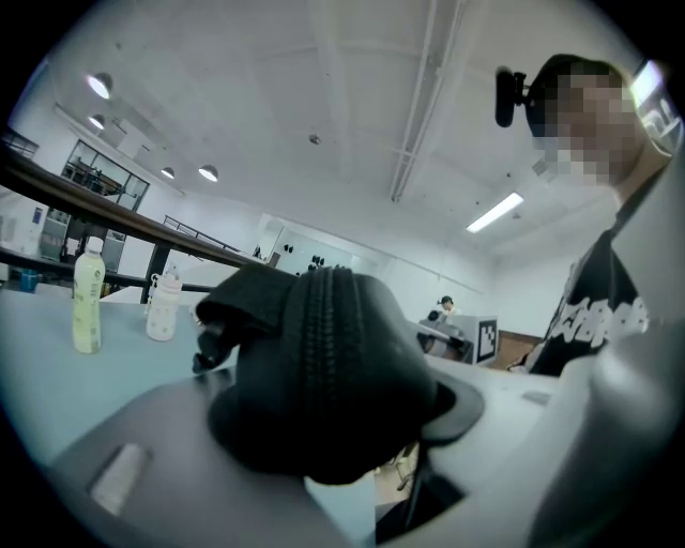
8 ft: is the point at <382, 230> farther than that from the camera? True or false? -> True
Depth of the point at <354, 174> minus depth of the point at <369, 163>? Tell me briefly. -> About 1.7 ft further away.
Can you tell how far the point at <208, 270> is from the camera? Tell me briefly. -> 6.7 ft, roughly.
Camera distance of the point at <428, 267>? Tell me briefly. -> Looks like 11.0 ft.
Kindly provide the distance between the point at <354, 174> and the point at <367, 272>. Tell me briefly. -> Approximately 10.0 ft.
